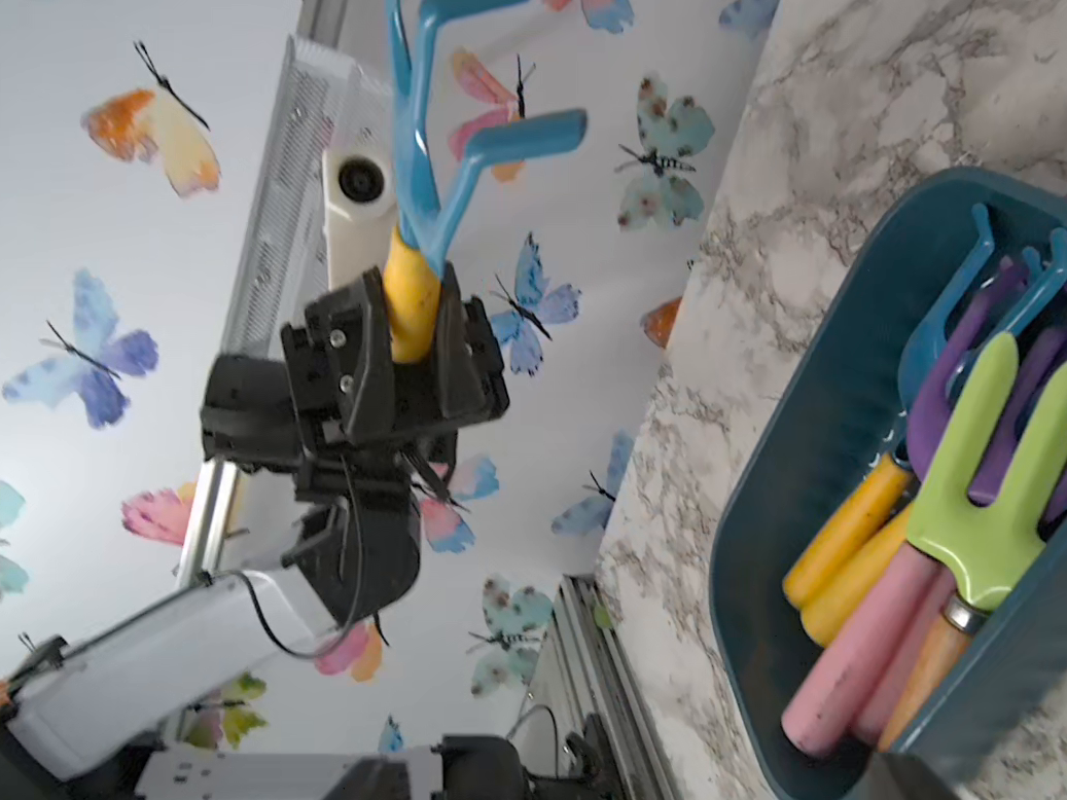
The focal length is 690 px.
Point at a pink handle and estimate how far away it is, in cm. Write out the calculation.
Position in the image: (840, 683)
Edge pixels: (798, 748), (923, 554)
Span in the image = sqrt((923 - 798)^2 + (748 - 554)^2) = 231 px
Actual span: about 9.9 cm
Distance = focal length * actual span / span in the image = 690 * 9.9 / 231 = 29.6 cm
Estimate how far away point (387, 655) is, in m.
0.810
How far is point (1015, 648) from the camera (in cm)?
22.7
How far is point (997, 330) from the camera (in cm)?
28.0
